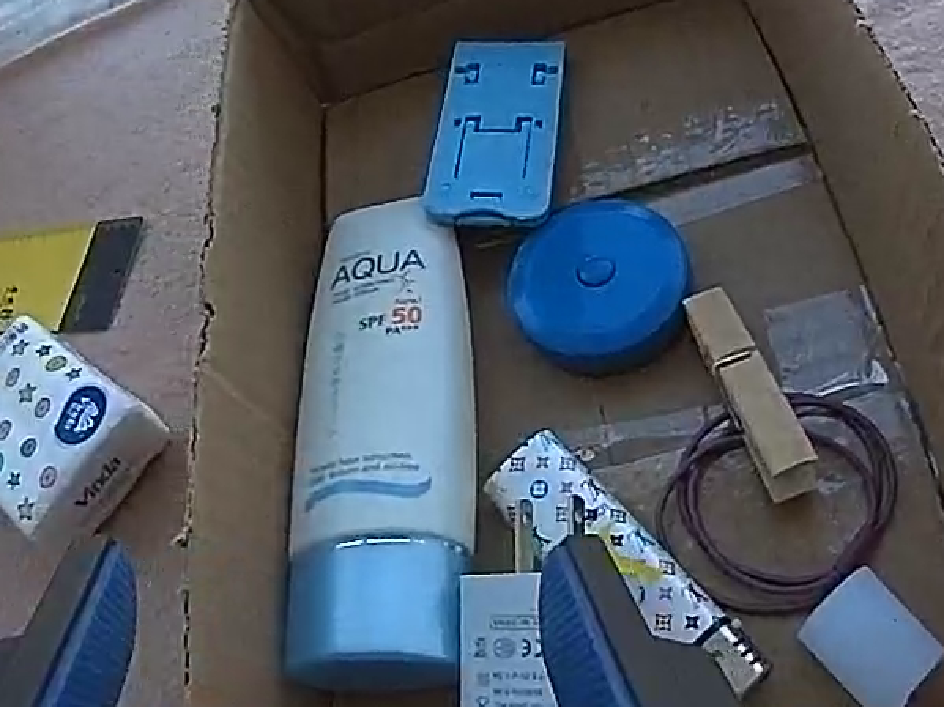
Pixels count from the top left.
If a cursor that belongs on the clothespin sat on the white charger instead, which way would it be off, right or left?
left
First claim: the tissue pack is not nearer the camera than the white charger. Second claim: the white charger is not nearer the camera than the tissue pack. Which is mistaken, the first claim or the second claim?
the second claim
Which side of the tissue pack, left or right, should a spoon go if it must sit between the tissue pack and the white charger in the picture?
right
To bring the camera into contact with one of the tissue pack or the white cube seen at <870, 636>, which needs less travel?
the white cube
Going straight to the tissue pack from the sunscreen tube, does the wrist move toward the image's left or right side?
left
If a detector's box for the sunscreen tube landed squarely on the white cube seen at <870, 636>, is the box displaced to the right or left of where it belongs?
right
